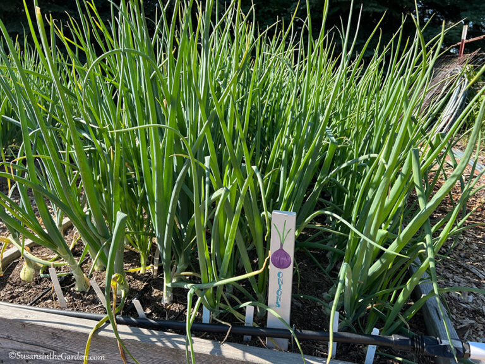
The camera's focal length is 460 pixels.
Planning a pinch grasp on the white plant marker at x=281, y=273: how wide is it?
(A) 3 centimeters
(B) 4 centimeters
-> B
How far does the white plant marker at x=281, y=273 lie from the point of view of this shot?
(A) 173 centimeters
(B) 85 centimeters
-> B
